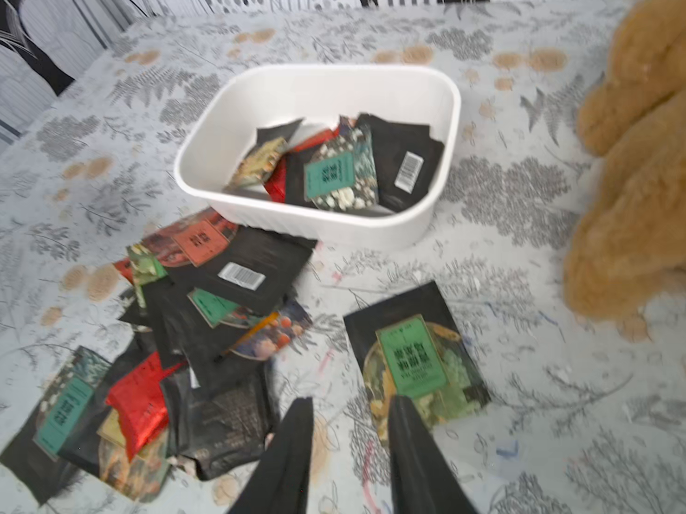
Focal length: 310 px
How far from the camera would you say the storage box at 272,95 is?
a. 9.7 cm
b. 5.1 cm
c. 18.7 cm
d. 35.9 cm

d

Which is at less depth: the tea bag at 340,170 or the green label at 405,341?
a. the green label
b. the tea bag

a

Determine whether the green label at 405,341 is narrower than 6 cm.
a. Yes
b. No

a

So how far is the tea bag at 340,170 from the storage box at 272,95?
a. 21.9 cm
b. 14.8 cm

b

